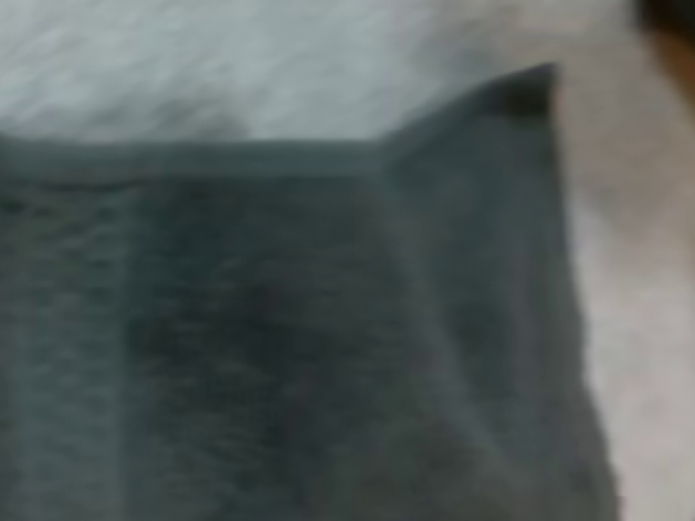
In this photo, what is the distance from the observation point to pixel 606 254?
0.38m

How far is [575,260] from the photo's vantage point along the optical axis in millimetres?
369

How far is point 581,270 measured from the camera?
14.61 inches

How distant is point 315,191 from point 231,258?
0.03m

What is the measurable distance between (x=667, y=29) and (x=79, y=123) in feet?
0.83

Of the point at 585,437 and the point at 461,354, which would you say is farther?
the point at 585,437

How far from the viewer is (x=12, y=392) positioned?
0.23 m

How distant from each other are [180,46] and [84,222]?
0.05m

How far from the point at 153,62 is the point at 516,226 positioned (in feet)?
0.45

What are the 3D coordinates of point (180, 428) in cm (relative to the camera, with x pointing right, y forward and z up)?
(-3.6, 25.3, -3.7)

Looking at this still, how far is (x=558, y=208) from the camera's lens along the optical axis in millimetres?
364

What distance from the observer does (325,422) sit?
0.25 metres

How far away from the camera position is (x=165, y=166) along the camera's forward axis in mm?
254

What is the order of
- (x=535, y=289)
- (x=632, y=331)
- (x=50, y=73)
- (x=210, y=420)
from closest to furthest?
(x=50, y=73) < (x=210, y=420) < (x=535, y=289) < (x=632, y=331)

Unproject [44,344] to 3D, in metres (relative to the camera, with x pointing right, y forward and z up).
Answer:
(-0.060, 0.229, -0.017)

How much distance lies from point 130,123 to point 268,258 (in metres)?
0.05

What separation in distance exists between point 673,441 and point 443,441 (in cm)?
12.8

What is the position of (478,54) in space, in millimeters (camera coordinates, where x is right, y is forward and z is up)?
(38, 338, 60)

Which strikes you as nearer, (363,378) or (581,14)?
(363,378)

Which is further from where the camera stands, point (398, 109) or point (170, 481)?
point (398, 109)

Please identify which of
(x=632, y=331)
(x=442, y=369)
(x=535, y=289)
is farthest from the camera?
(x=632, y=331)

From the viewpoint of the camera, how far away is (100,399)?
23.8cm

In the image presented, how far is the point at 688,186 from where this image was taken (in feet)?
1.39
